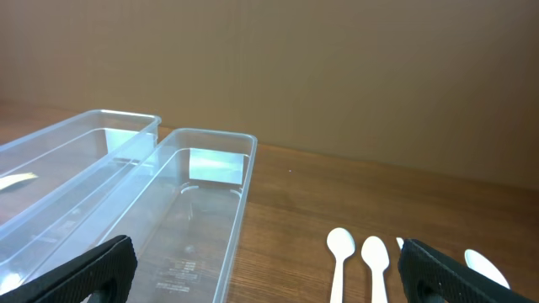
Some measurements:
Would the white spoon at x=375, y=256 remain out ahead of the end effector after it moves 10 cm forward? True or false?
True.
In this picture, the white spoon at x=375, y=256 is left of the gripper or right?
For the white spoon at x=375, y=256, it's right.
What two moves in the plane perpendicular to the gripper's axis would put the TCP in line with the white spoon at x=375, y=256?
Go 13.5 cm to the right and 19.1 cm down.
